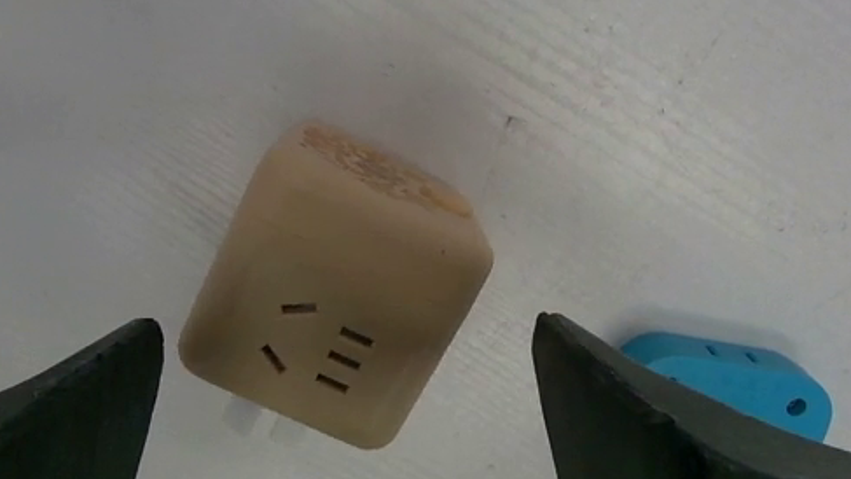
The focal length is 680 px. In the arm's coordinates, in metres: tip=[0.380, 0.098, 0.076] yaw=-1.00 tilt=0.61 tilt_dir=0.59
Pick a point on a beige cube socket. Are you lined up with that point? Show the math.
Beige cube socket: pixel (338, 285)
Going straight down, the gripper lands at: (349, 323)
Error right in the image ≈ -0.003 m
Error up in the image ≈ 0.009 m
Image right, in the arm's axes = (cos(yaw), sin(yaw)) = (cos(-1.00), sin(-1.00)) = (0.540, -0.841)
Image up, in the arm's axes = (-sin(yaw), cos(yaw)) = (0.841, 0.540)
Move = error right × image right + error up × image up = -0.003 × (0.540, -0.841) + 0.009 × (0.841, 0.540) = (0.006, 0.007) m
Target = tip + move = (0.380, 0.098) + (0.006, 0.007) = (0.386, 0.105) m
Length of the move = √(0.006² + 0.007²) = 0.009 m
Lined up (within 0.02 m)? 0.009 < 0.02, so yes
